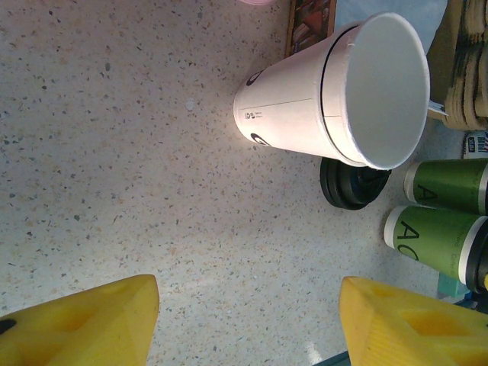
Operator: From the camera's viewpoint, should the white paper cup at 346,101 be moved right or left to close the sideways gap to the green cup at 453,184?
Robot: Right.
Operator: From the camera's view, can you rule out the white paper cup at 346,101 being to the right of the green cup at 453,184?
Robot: Yes.
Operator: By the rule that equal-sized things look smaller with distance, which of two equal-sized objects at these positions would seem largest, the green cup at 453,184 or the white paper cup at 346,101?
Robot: The white paper cup.
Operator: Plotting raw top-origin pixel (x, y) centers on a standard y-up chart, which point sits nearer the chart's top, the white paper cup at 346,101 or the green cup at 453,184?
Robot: The green cup.
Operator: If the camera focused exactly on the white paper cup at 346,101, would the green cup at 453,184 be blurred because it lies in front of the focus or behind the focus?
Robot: Behind the focus.
